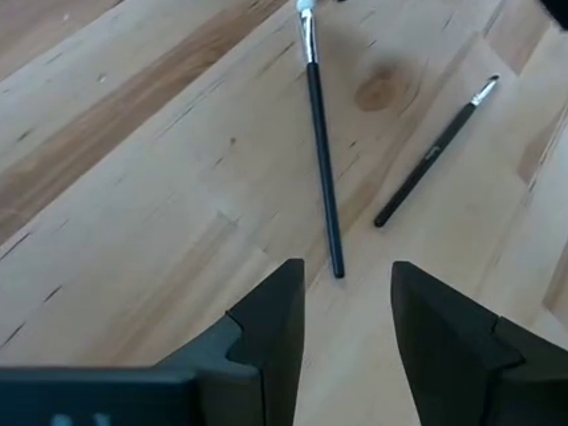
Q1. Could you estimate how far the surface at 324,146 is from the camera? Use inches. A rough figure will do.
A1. about 8in

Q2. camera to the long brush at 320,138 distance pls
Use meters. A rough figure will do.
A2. about 0.21m

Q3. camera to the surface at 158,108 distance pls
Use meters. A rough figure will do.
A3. about 0.18m

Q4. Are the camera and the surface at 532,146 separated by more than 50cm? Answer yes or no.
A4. no

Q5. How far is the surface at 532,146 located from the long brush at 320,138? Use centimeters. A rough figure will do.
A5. about 15cm

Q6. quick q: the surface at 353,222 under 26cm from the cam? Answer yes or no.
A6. yes

